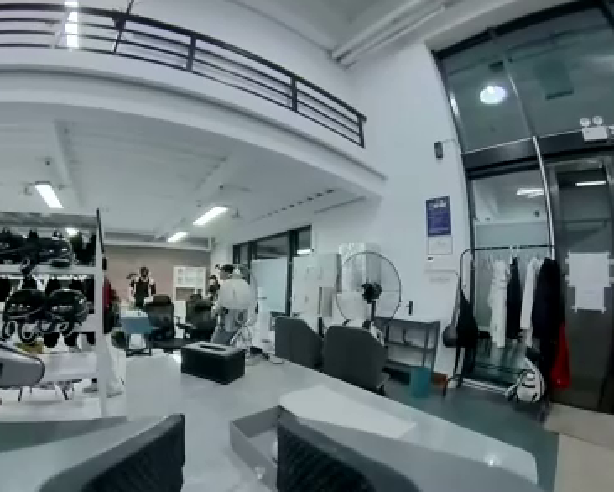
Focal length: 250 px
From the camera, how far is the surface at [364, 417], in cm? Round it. 43 centimetres
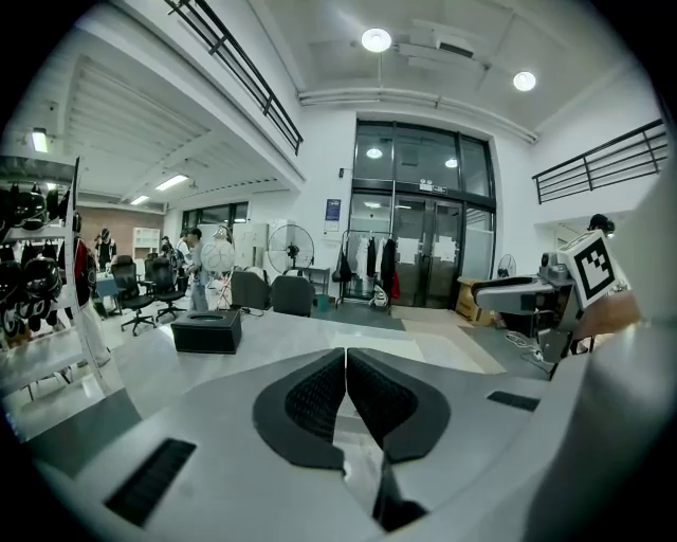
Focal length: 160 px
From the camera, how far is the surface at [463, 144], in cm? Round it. 278 centimetres
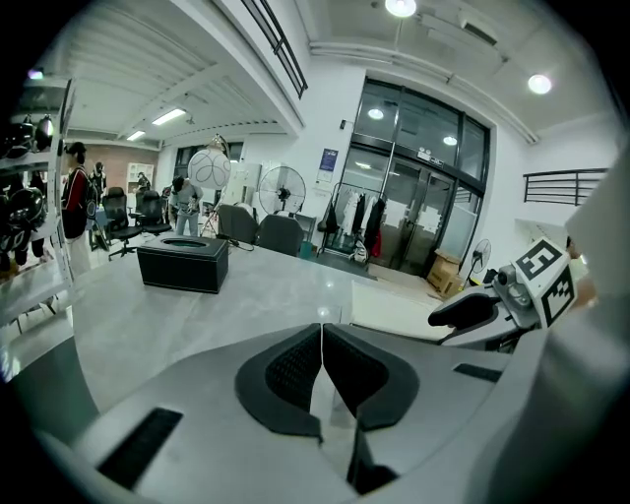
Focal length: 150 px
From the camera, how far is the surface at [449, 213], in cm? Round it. 263 centimetres
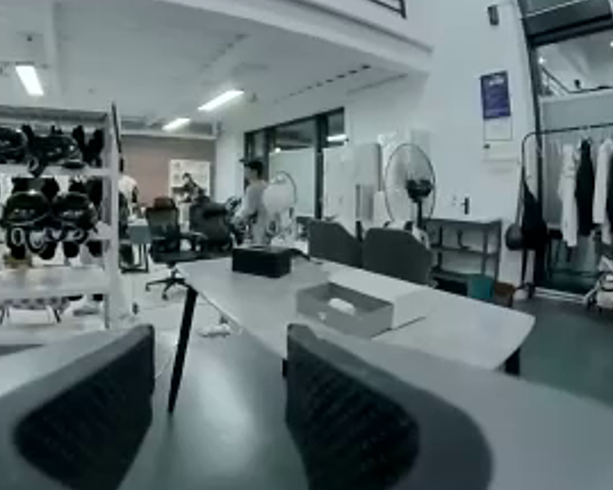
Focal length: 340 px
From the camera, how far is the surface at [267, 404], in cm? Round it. 171 centimetres
